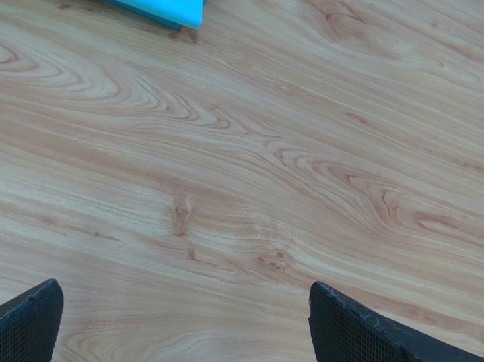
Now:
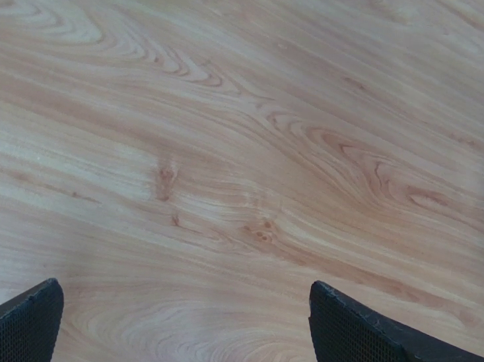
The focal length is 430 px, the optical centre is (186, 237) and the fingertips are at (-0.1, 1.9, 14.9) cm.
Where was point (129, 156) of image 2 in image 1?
[146, 196]
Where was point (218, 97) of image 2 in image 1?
[227, 138]
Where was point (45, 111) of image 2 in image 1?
[69, 159]
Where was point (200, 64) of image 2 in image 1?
[208, 109]
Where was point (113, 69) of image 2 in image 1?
[129, 118]
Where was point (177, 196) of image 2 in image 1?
[193, 232]
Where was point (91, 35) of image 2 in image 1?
[108, 89]
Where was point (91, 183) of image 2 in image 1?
[112, 223]
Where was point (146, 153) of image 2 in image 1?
[161, 193]
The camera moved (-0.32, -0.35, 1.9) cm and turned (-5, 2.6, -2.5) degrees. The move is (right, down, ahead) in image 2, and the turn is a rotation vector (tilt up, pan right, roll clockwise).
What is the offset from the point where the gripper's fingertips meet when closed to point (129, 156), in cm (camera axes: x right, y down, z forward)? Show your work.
Same point in image 1: (146, 196)
Lens distortion: small
Without the rotation = (146, 196) rotated by (5, -2.6, 2.5) degrees = (128, 155)
Shift in x = 128 - 129 = -1 px, too small to triangulate
Depth ≈ 32.2 cm
Right of the camera = (x - centre x) * depth / focal length = (129 - 186) * 32.2 / 430 = -4.3 cm
Down from the camera = (y - centre y) * depth / focal length = (156 - 237) * 32.2 / 430 = -6.1 cm
Offset = (right, down, depth) - fingertips = (-4.3, -6.1, 32.2) - (-0.1, 1.9, 14.9) = (-4.2, -8.0, 17.3) cm
If I closed now, would that point be between the fingertips? no
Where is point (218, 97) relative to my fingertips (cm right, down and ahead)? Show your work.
Same point in image 1: (227, 138)
Lens distortion: small
Without the rotation = (227, 138) rotated by (5, -2.6, 2.5) degrees = (213, 100)
Shift in x = 213 - 218 = -5 px, too small to triangulate
Depth ≈ 35.4 cm
Right of the camera = (x - centre x) * depth / focal length = (218 - 186) * 35.4 / 430 = 2.6 cm
Down from the camera = (y - centre y) * depth / focal length = (97 - 237) * 35.4 / 430 = -11.5 cm
Offset = (right, down, depth) - fingertips = (2.6, -11.5, 35.4) - (-0.1, 1.9, 14.9) = (2.7, -13.4, 20.5) cm
If I closed now, would that point be between the fingertips? no
